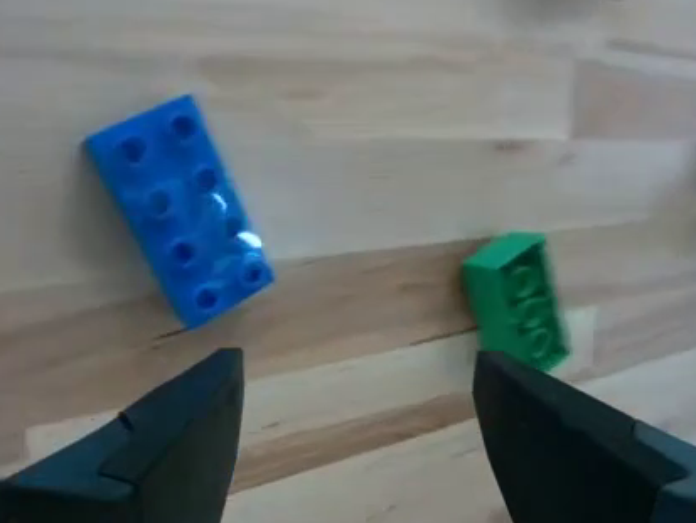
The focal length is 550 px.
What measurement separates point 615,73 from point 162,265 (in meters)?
0.249

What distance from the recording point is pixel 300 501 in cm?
22.3

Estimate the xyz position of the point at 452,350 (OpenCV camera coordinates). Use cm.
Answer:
(4.8, 4.1, 25.5)

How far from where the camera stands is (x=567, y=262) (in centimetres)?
28.9

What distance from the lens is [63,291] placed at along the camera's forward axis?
0.545 feet

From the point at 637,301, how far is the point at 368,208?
199mm

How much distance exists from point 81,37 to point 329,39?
0.279 feet

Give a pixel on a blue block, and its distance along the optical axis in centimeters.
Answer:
(182, 211), 16.1 centimeters

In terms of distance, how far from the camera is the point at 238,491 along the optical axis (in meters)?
0.207

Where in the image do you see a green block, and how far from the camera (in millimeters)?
(518, 299), 242 millimeters

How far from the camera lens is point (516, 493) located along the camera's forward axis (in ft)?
0.297

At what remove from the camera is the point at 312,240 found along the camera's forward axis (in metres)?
0.209

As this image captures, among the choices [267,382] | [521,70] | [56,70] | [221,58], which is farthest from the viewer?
[521,70]

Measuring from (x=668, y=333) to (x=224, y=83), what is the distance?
31.1cm

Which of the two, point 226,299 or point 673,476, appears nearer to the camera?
point 673,476

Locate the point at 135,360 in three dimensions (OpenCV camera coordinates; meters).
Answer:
(-0.072, 0.034, 0.181)

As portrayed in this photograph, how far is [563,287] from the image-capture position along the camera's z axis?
0.954 feet

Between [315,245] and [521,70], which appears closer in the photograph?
[315,245]

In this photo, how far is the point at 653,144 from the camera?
1.026 ft
